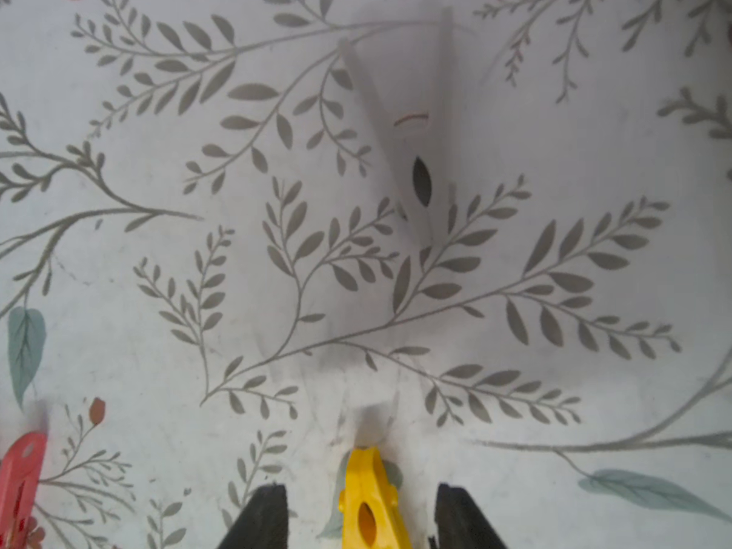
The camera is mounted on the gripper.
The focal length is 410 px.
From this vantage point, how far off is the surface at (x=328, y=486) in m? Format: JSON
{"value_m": 0.124}
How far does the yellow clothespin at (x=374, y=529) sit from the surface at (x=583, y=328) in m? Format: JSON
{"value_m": 0.080}
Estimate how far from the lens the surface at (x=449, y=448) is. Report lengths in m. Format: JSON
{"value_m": 0.119}
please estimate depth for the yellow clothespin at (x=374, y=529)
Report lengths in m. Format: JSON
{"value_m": 0.118}
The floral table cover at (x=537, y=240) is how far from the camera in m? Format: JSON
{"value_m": 0.114}
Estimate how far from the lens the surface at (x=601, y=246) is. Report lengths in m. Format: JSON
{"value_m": 0.112}
